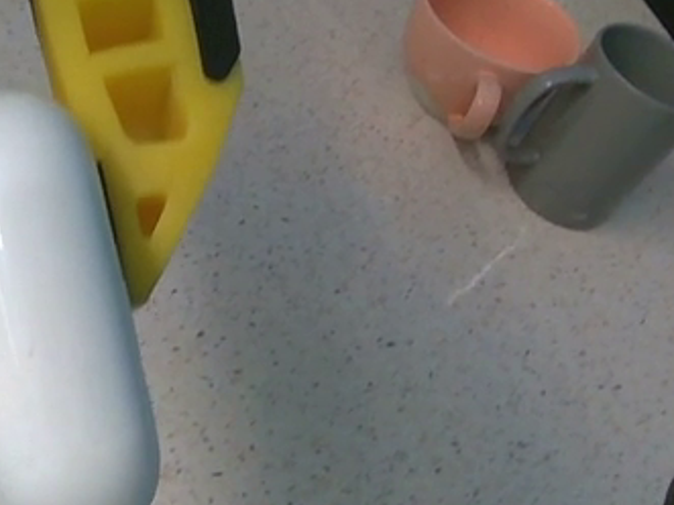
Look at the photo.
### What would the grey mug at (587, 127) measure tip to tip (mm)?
133 millimetres

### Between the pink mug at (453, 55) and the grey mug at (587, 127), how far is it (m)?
0.093 metres

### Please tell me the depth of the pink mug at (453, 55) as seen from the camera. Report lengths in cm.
50.5 centimetres

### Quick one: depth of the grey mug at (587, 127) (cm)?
47.7 centimetres

